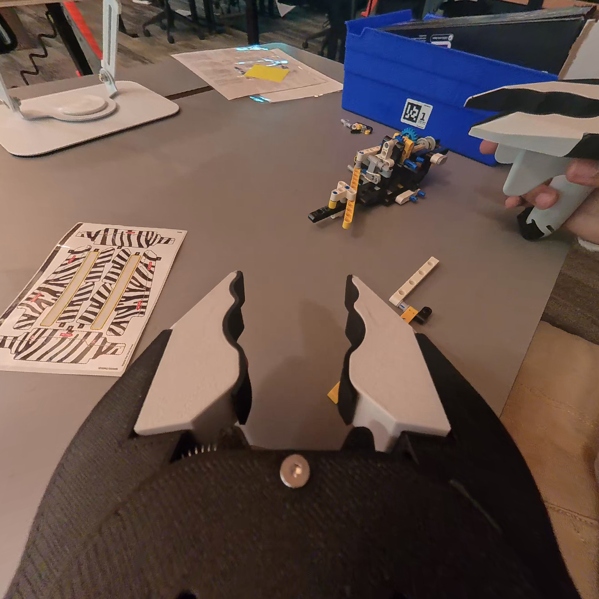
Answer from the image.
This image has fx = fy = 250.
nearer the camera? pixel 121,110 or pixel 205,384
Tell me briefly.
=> The closer one is pixel 205,384.
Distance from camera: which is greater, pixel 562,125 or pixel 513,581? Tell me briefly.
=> Pixel 562,125.
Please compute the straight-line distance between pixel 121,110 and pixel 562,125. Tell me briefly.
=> My estimate is 51.4 centimeters.
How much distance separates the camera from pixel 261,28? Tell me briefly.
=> 350.1 centimeters, roughly.
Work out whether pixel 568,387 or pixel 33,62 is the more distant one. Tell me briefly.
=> Pixel 33,62 sits farther back.
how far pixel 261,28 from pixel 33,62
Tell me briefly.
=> Looks like 282.0 centimeters.
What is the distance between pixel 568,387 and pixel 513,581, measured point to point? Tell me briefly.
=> Close to 22.2 centimeters.
